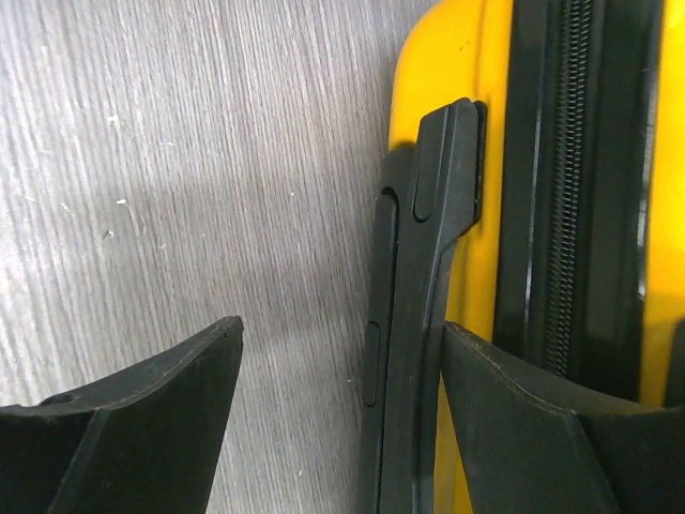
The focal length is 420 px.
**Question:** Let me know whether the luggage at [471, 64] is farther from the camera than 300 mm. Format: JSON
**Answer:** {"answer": false}

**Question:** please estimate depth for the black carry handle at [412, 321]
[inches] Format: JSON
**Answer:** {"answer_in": 5.8}

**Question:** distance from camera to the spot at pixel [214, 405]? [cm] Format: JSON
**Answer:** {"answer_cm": 12.2}

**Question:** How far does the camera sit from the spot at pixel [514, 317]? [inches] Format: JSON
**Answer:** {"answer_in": 5.0}

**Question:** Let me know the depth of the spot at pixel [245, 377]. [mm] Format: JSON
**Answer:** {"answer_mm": 206}

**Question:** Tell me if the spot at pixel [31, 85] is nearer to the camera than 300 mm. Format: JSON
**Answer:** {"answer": true}

